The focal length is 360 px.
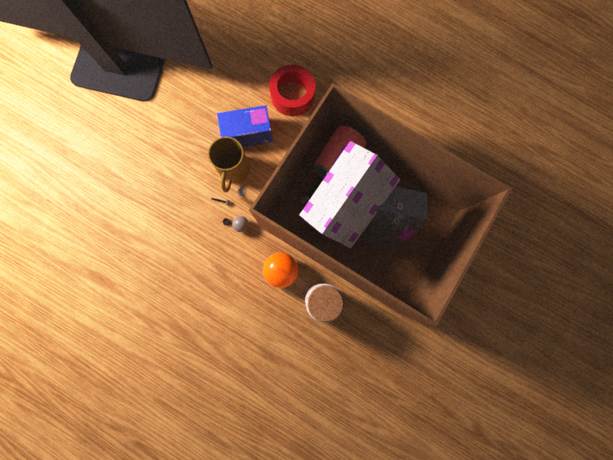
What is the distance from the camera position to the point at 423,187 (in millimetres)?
883

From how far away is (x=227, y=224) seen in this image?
0.872 m

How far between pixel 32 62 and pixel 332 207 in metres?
0.910

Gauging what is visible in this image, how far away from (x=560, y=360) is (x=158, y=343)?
950 mm

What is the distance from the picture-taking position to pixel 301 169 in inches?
35.50

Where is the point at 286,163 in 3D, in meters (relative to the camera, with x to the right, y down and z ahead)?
(-0.040, -0.131, 0.705)

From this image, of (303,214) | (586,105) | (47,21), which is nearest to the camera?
(303,214)

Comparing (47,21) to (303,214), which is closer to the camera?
(303,214)

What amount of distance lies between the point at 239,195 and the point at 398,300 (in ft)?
1.528

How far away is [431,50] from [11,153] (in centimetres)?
111.2

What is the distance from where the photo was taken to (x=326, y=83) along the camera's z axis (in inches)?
37.00

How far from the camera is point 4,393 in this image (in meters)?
0.815

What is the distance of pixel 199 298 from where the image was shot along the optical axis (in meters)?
0.854

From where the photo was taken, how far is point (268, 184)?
672 mm

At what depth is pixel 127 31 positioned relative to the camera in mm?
773

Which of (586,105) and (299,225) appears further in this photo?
(586,105)

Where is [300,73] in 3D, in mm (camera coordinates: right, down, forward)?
(-14, -390, 891)
